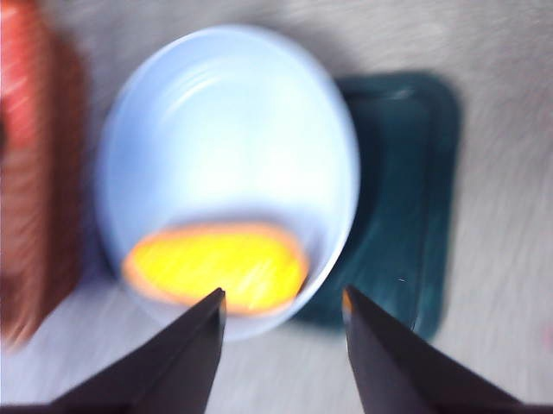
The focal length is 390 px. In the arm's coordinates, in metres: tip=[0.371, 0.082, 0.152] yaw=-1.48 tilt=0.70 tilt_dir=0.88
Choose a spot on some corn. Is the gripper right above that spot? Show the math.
Corn: at (217, 268)
Spot straight below the gripper: (388, 277)
Error right in the image ~ -0.086 m
Error up in the image ~ 0.004 m
Image right, in the arm's axes = (cos(yaw), sin(yaw)) = (cos(-1.48), sin(-1.48)) = (0.091, -0.996)
Image up, in the arm's axes = (-sin(yaw), cos(yaw)) = (0.996, 0.091)
Move = error right * image right + error up * image up = -0.086 * (0.091, -0.996) + 0.004 * (0.996, 0.091) = (-0.004, 0.086) m
New position = tip + move = (0.371, 0.082) + (-0.004, 0.086) = (0.367, 0.168) m
Length of the move = sqrt((-0.004)**2 + 0.086**2) = 0.086 m
Lined up (within 0.02 m)? 0.086 >= 0.02, so no
